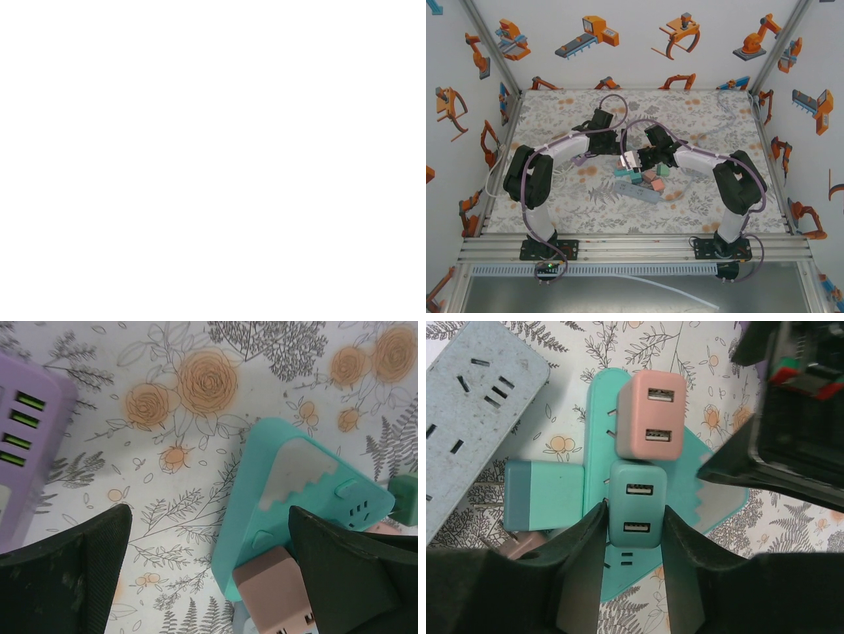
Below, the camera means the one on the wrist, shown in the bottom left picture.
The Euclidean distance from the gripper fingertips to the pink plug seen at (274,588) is 0.061 m.
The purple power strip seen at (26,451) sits 0.100 m from the gripper's fingertips.
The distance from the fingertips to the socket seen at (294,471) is 0.055 m.
